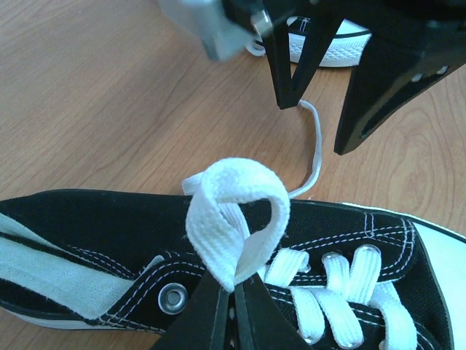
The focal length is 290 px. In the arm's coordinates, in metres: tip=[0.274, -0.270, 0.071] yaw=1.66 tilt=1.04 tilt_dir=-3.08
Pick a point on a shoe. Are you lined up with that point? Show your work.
Shoe: at (344, 52)
Going straight down, the gripper lands at: (232, 279)
Error right in the picture ≈ 0.096 m
Error up in the picture ≈ 0.194 m
Picture right, in the arm's axes = (cos(yaw), sin(yaw)) = (cos(1.66), sin(1.66)) = (-0.089, 0.996)
Picture up, in the arm's axes = (-sin(yaw), cos(yaw)) = (-0.996, -0.089)
Move = error right × picture right + error up × picture up = 0.096 × (-0.089, 0.996) + 0.194 × (-0.996, -0.089) = (-0.202, 0.078) m
Goal = tip + move = (0.274, -0.270) + (-0.202, 0.078) = (0.072, -0.192) m
Distance to move = √((-0.202)² + 0.078²) = 0.217 m
Lined up (within 0.02 m)? 0.217 ≥ 0.02, so no
